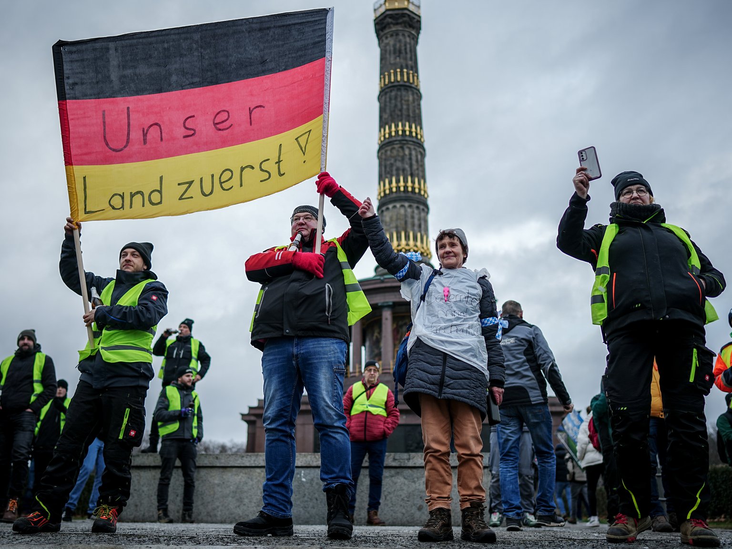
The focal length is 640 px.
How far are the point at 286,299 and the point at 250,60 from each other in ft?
7.32

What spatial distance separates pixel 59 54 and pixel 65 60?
2.3 inches

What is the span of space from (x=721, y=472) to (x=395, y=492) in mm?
8149

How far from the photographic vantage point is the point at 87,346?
14.5ft

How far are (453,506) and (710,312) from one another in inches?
184

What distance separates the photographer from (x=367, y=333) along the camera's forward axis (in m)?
30.1

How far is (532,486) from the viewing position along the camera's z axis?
6.68 metres

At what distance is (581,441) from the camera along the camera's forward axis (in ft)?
28.7

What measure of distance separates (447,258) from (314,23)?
87.9 inches

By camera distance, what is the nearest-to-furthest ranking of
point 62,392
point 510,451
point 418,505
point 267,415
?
point 267,415
point 510,451
point 418,505
point 62,392

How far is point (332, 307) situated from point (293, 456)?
951mm

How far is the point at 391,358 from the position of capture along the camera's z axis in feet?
84.9

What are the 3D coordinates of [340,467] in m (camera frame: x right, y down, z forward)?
(-0.15, 1.13, 3.75)

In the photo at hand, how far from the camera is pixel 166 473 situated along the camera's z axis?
823cm

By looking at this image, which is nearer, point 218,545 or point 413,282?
point 218,545

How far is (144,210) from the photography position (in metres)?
4.81

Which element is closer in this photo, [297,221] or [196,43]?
[297,221]

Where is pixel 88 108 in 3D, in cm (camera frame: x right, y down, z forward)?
(-216, -129, 503)

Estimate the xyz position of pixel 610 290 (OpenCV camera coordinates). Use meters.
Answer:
(1.42, 0.09, 3.71)

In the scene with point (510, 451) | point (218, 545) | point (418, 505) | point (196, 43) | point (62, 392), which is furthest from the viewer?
point (62, 392)

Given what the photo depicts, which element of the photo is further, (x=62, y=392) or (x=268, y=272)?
(x=62, y=392)

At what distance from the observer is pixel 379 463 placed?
23.5 ft

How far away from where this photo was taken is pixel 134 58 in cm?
524
